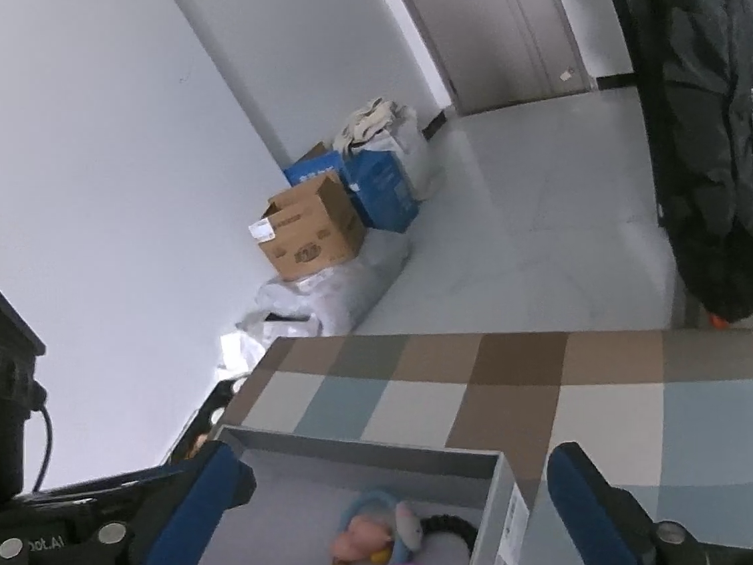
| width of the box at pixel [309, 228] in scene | 290mm |
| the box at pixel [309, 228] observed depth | 1098mm |
